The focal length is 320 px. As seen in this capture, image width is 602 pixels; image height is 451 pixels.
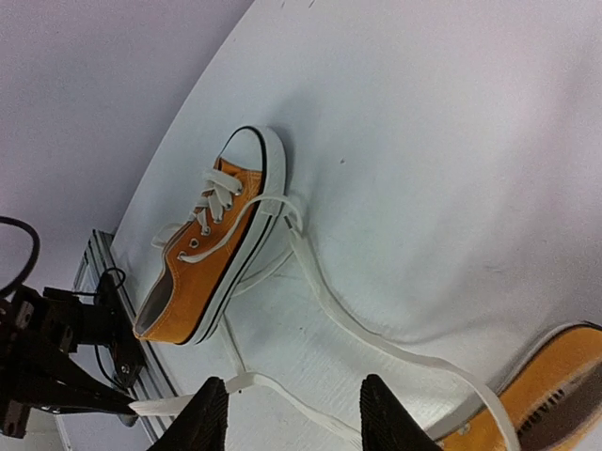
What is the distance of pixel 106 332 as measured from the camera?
1.337 ft

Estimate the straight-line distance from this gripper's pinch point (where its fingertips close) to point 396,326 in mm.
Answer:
152

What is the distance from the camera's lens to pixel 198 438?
6.5cm

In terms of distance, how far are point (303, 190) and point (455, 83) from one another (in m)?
0.172

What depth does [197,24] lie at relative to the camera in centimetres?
45.0

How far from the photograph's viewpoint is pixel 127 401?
0.546ft

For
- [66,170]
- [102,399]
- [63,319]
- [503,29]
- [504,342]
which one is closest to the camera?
[102,399]

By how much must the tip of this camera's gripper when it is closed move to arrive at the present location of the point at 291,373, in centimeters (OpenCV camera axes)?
(-0.5, 8.0, 17.4)

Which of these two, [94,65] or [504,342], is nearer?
[504,342]

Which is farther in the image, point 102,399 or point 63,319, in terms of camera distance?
point 63,319

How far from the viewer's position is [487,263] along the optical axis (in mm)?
197

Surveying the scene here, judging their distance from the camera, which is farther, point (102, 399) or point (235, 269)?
point (235, 269)

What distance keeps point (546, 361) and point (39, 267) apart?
717 mm

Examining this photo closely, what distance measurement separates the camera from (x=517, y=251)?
186 mm

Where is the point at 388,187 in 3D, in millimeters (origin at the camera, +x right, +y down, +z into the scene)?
(76, -31, 255)

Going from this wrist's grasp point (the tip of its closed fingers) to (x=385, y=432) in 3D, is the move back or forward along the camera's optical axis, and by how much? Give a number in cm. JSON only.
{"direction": "back", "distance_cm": 2.8}

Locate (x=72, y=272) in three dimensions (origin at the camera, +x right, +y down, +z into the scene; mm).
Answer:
(-441, 92, 540)

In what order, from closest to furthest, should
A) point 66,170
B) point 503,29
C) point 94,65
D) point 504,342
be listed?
point 504,342, point 503,29, point 94,65, point 66,170

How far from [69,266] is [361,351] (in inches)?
22.63

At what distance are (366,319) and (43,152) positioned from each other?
51.8cm

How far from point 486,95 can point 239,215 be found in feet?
0.791

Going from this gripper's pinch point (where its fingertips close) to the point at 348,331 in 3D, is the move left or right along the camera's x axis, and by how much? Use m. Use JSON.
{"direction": "right", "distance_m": 0.040}

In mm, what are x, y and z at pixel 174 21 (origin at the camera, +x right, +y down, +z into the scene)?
(-192, -328, 424)

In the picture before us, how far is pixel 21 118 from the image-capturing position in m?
0.351

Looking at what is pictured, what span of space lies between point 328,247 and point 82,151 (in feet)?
1.429

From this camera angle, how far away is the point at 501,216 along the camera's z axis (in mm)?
197

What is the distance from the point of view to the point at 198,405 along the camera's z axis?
0.243 feet
